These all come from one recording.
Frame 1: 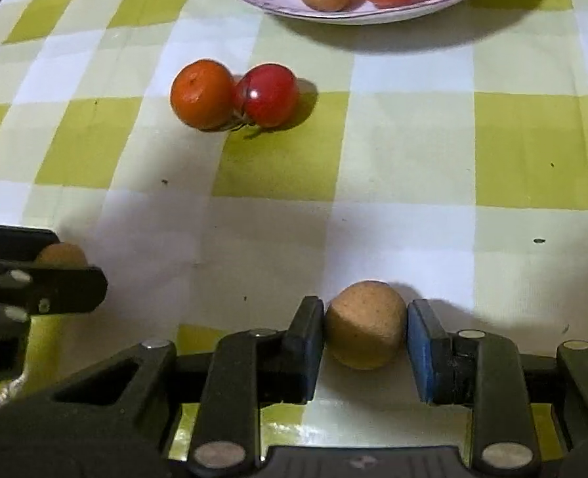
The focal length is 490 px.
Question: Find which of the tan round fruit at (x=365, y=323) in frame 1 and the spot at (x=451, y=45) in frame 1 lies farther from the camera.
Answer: the spot at (x=451, y=45) in frame 1

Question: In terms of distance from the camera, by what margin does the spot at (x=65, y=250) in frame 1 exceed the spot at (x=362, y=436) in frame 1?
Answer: 1.0 inches

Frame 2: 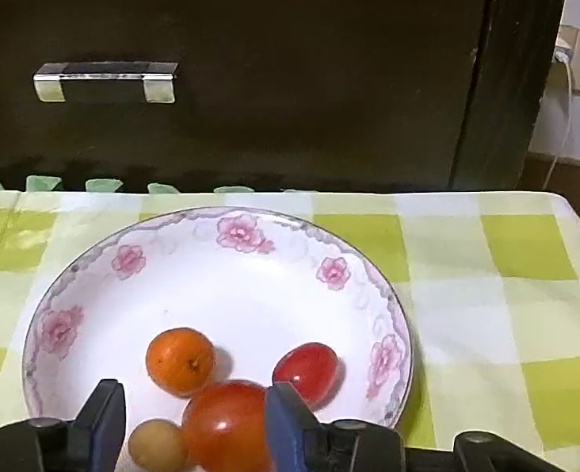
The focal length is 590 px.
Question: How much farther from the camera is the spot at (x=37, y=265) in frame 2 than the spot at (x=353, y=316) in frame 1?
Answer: 7.9 inches

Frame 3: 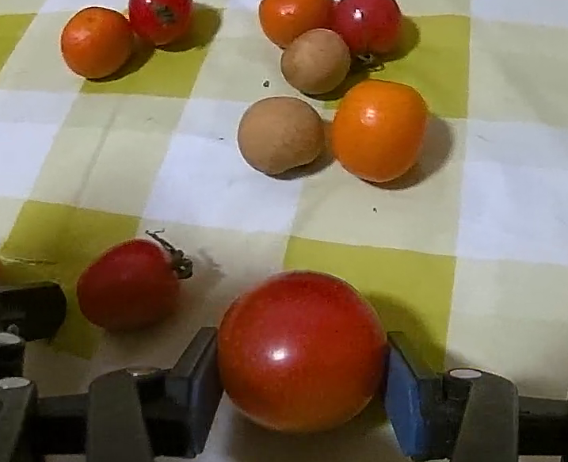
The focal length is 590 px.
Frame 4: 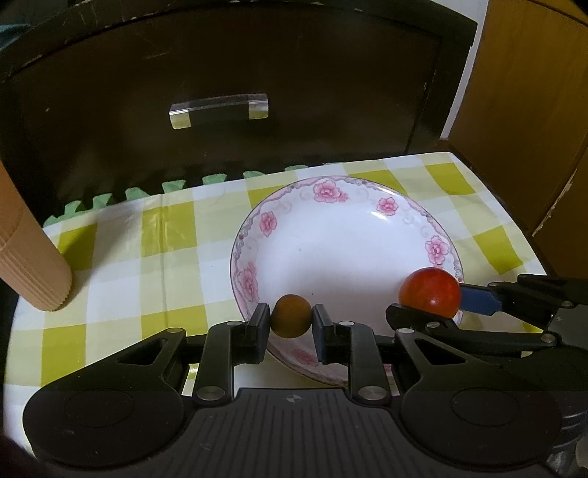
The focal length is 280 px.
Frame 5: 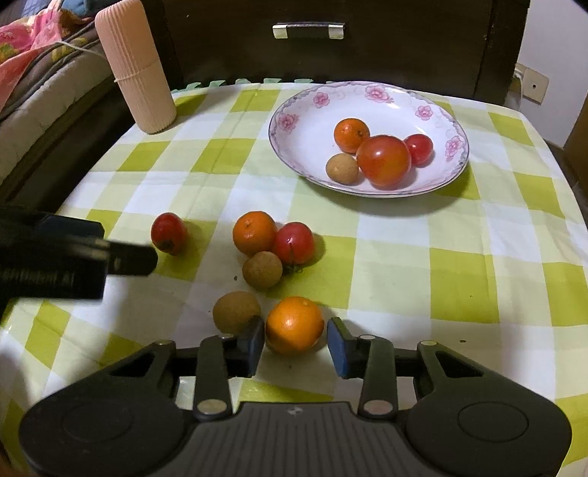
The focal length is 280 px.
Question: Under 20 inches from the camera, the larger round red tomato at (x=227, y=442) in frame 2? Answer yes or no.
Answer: yes

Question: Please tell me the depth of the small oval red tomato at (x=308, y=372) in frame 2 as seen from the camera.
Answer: 10.2 inches

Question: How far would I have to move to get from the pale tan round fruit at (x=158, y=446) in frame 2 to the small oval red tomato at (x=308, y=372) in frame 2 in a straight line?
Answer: 2.9 inches

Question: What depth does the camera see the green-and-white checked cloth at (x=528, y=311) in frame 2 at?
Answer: 12.6 inches

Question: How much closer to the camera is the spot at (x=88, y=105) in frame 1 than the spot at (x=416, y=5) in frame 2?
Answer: 2.4 inches

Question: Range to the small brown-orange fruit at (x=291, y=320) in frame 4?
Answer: 5.5 inches

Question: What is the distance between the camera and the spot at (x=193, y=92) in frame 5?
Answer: 14.6 inches

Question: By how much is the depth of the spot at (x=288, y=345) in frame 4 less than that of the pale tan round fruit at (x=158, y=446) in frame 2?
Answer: 2.4 inches

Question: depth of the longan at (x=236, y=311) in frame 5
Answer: 6.2 inches

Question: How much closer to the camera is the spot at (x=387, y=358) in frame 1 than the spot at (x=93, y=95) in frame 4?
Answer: 1.5 inches

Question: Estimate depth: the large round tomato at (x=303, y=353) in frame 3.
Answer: 4.7 inches

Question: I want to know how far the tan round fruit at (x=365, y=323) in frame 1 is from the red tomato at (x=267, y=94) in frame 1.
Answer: 4.4 inches

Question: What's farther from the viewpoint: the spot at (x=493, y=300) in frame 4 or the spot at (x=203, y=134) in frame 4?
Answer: the spot at (x=203, y=134) in frame 4

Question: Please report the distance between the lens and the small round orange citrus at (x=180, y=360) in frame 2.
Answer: 10.0 inches

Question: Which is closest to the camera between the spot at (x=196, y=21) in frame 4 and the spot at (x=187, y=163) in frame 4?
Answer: the spot at (x=196, y=21) in frame 4

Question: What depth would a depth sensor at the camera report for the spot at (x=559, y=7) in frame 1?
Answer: 7.8 inches

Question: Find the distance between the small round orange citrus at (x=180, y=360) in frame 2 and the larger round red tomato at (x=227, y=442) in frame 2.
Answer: 2.0 inches

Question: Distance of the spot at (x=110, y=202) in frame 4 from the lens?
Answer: 10.0 inches

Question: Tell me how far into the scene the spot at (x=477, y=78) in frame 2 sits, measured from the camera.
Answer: 13.2 inches

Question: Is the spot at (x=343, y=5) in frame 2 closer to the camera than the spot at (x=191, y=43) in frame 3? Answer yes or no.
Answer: no

